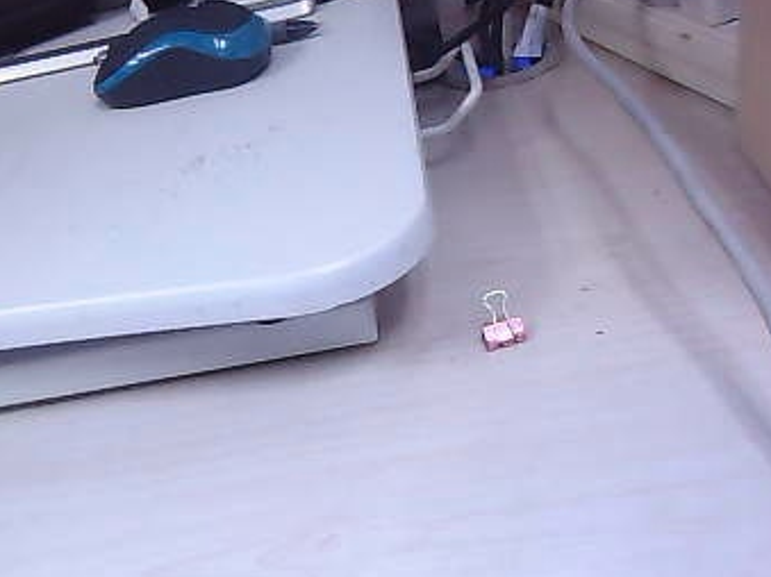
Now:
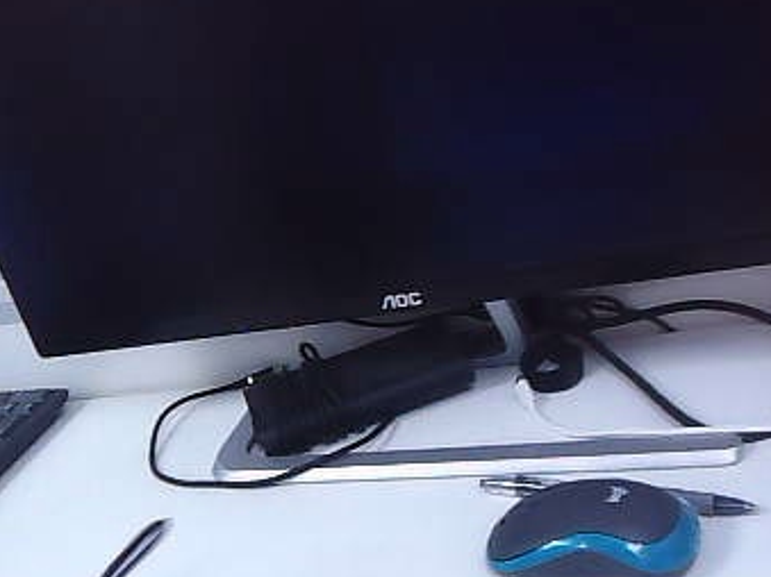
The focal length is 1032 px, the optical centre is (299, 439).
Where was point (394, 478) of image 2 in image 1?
[14, 79]
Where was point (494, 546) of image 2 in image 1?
[100, 73]
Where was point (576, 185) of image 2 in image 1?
out of view
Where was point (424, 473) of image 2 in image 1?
[44, 69]
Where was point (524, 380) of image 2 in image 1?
out of view
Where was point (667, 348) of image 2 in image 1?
out of view
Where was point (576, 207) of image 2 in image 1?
out of view
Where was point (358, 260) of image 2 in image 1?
out of view
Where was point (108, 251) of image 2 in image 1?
out of view
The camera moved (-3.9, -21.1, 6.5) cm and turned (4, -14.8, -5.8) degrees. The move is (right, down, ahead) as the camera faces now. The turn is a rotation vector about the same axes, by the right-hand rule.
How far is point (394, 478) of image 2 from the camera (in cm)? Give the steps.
Same point in image 1: (14, 79)
Lens distortion: small
Corrected for the turn = (14, 79) rotated by (-4, 14.8, 5.8) degrees = (322, 156)
Parallax in y = 156 - 478 = -322 px
Pixels from centre = 156 - 439 = -283 px
Depth = (focal length · move down - pixels from centre · move ahead) / parallax = (1032 · (-21.1) - (-283) · 6.5) / (-322) = (-21775.2 - (-1839.5)) / (-322) = -19935.7 / (-322) = 61.9 cm
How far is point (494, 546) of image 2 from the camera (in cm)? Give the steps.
Same point in image 1: (100, 73)
Lens distortion: small
Corrected for the turn = (100, 73) rotated by (-4, 14.8, 5.8) degrees = (403, 152)
Parallax in y = 152 - 546 = -394 px
Pixels from centre = 152 - 439 = -287 px
Depth = (focal length · move down - pixels from centre · move ahead) / parallax = (1032 · (-21.1) - (-287) · 6.5) / (-394) = (-21775.2 - (-1865.5)) / (-394) = -19909.7 / (-394) = 50.5 cm
